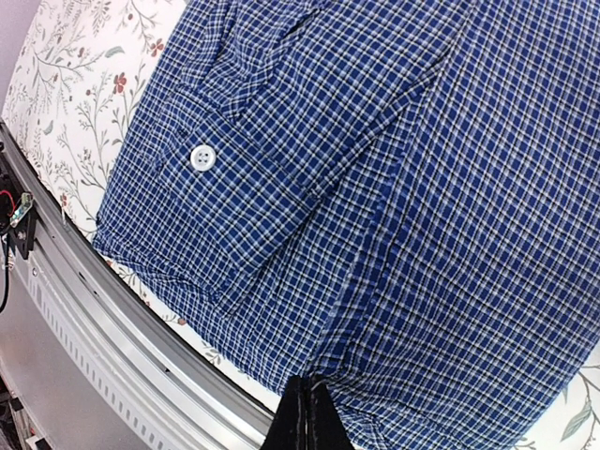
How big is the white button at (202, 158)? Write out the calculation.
Actual size ~ 1.3 cm
Edges: (202, 144), (202, 172)
Apparent size = 172 - 144 = 28 px
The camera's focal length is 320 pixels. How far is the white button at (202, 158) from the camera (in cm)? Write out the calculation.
Distance from the camera = focal length * actual size / apparent size = 320 * 1.3 / 28 = 14.9 cm
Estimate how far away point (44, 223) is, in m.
0.27
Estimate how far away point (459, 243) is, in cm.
12.6
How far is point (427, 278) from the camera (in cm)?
13.3
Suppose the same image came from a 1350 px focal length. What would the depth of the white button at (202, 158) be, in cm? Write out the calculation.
Distance from the camera = focal length * actual size / apparent size = 1350 * 1.3 / 28 = 62.7 cm
